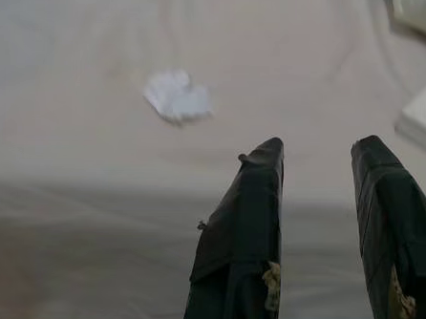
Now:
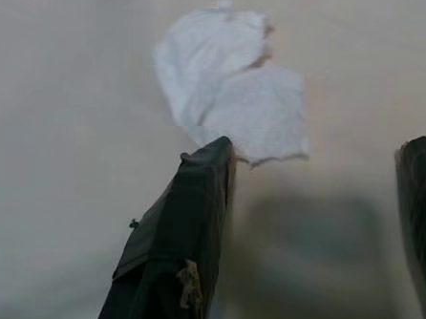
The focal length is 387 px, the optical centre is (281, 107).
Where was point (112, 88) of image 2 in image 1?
[139, 117]
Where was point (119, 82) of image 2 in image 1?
[142, 114]
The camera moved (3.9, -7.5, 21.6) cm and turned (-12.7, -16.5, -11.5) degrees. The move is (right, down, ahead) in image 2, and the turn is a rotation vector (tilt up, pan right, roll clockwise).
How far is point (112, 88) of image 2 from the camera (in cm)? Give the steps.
Match in image 1: (139, 117)
Lens distortion: small
Corrected for the turn = (139, 117) rotated by (12.7, 16.5, 11.5) degrees = (263, 15)
Parallax in x = 263 − 112 = 151 px
Pixels from centre = 263 − 281 = -18 px
Depth = (focal length × move right − pixels from centre × move ahead) / parallax = (387 × 3.9 − (-18) × 21.6) / 151 = (1509.3 − (-388.8)) / 151 = 1898.1 / 151 = 12.6 cm
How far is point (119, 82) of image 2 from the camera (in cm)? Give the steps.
Match in image 1: (142, 114)
Lens distortion: small
Corrected for the turn = (142, 114) rotated by (12.7, 16.5, 11.5) degrees = (267, 13)
Parallax in x = 267 − 119 = 148 px
Pixels from centre = 267 − 281 = -14 px
Depth = (focal length × move right − pixels from centre × move ahead) / parallax = (387 × 3.9 − (-14) × 21.6) / 148 = (1509.3 − (-302.4)) / 148 = 1811.7 / 148 = 12.2 cm
